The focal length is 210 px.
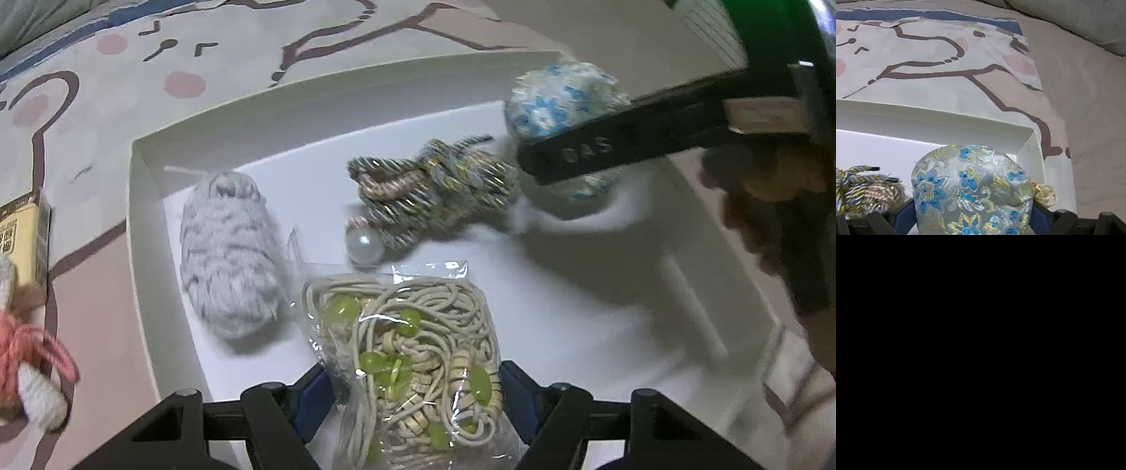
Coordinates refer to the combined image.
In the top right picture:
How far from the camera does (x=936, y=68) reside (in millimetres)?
301

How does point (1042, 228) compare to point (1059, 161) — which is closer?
point (1042, 228)

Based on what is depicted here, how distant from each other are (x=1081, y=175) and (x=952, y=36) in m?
0.32

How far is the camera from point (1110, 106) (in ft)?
1.33

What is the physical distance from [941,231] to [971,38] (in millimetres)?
340

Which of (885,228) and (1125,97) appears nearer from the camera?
(885,228)

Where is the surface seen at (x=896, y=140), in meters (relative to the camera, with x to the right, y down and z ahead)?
(-0.091, 0.022, 0.210)

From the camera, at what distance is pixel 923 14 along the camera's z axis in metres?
0.41

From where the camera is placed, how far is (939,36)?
0.36 metres

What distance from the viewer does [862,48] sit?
303 mm

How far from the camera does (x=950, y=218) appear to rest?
0.10 m

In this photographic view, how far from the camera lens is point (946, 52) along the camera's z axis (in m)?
0.33

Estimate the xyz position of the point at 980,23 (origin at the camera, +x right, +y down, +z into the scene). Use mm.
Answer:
(1, -199, 399)

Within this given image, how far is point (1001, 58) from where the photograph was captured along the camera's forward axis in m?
0.35

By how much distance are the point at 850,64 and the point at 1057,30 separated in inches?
22.28

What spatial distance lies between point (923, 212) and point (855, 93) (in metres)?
0.21

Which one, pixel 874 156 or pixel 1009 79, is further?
pixel 1009 79
